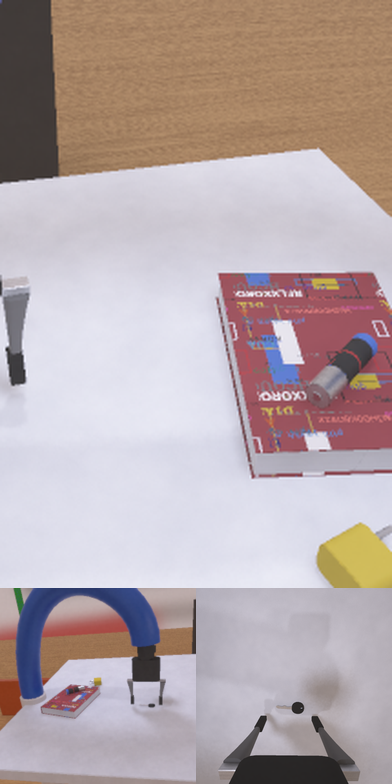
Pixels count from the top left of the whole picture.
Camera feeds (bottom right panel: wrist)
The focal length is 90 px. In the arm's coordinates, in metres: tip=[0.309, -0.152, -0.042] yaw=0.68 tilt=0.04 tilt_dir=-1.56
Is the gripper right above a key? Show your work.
Key: at (294, 707)
Spot straight below the gripper: (289, 713)
Offset right in the image: about 0.008 m
Offset up in the image: about 0.013 m
Image right, in the arm's axes = (cos(yaw), sin(yaw)) = (cos(0.68), sin(0.68)) = (0.778, 0.629)
Image up, in the arm's axes = (-sin(yaw), cos(yaw)) = (-0.629, 0.778)
Move = offset right * image right + offset up * image up = 0.008 * (0.778, 0.629) + 0.013 * (-0.629, 0.778) = (-0.002, 0.015) m
Target = tip + move = (0.309, -0.152) + (-0.002, 0.015) = (0.307, -0.137) m
Length of the move = sqrt((-0.002)^2 + 0.015^2) = 0.015 m
Lined up (within 0.02 m)? 0.015 < 0.02, so yes
